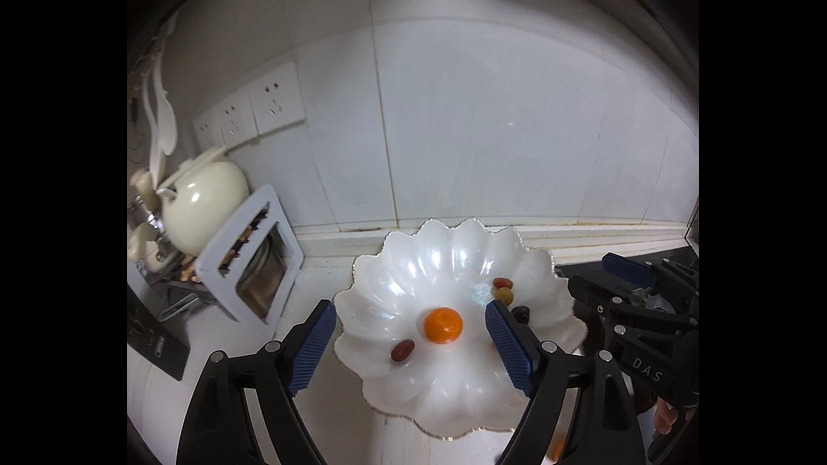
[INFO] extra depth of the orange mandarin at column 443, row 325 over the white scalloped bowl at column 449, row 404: 51 millimeters
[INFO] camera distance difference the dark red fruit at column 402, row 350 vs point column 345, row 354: 41 millimeters
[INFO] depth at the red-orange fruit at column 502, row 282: 283 millimeters
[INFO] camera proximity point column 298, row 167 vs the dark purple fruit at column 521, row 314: the dark purple fruit at column 521, row 314
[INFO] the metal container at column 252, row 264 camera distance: 254 millimeters
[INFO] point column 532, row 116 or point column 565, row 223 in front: point column 532, row 116
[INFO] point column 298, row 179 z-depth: 306 millimeters
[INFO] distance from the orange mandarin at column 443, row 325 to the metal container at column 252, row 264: 268 millimeters
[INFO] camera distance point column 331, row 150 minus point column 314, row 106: 45 millimeters
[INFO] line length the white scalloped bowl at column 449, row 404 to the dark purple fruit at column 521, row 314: 138 millimeters
